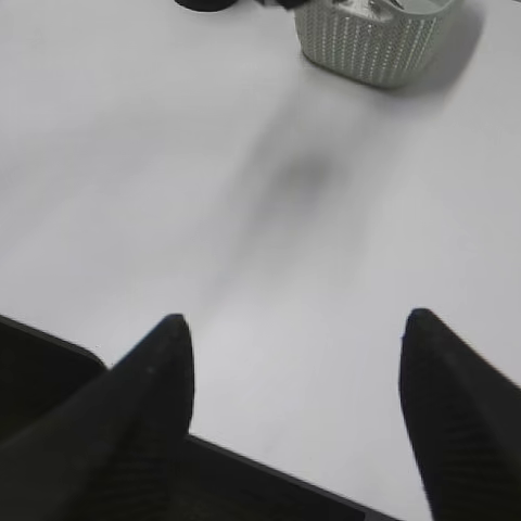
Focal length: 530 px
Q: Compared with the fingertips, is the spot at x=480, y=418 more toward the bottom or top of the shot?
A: The spot at x=480, y=418 is nearer the bottom of the shot than the fingertips.
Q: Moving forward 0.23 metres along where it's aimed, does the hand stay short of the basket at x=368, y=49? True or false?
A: true
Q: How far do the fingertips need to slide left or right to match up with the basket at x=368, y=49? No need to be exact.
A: I'd say 0.07 metres right.
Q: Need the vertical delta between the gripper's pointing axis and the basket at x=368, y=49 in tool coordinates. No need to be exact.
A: 0.03 metres up.
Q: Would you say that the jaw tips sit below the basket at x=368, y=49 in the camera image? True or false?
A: True.
